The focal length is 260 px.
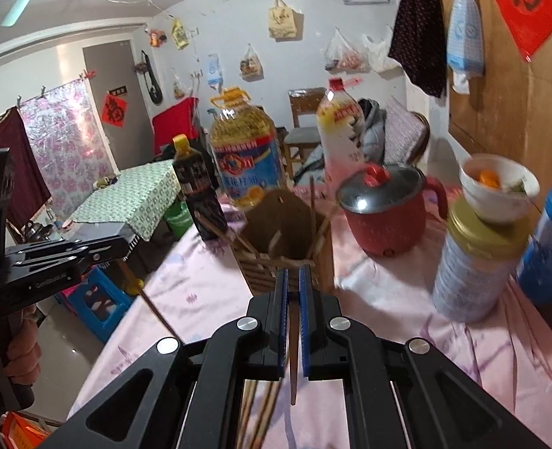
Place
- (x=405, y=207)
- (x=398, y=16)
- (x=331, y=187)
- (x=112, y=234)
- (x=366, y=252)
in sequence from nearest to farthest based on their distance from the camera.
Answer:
(x=405, y=207), (x=366, y=252), (x=331, y=187), (x=398, y=16), (x=112, y=234)

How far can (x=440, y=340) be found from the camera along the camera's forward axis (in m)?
0.296

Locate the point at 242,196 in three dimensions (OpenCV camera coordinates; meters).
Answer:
(-0.083, -0.069, 0.628)

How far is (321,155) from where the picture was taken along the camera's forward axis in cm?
127.3

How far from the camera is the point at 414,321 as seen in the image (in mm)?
338

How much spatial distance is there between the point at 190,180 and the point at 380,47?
7.001ft

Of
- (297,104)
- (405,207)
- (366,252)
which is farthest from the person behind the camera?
(297,104)

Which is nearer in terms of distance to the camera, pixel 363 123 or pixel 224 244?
pixel 363 123

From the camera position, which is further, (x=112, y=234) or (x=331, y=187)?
(x=112, y=234)

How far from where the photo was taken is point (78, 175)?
6.165 feet

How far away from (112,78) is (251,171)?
281.9cm

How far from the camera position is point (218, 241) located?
0.625 meters

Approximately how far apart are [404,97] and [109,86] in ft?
10.277

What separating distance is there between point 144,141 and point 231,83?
4.280ft

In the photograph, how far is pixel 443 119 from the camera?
0.995 m

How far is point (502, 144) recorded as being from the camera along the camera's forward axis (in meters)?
0.493

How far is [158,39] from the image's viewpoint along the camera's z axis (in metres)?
2.160

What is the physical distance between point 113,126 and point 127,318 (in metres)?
2.676

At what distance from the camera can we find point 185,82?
2.478 meters

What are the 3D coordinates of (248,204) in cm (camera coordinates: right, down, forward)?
(-7.0, -5.1, 63.8)

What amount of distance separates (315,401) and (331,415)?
1.23 inches

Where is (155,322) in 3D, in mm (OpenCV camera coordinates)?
(-242, 198, 442)

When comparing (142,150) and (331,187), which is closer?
(331,187)
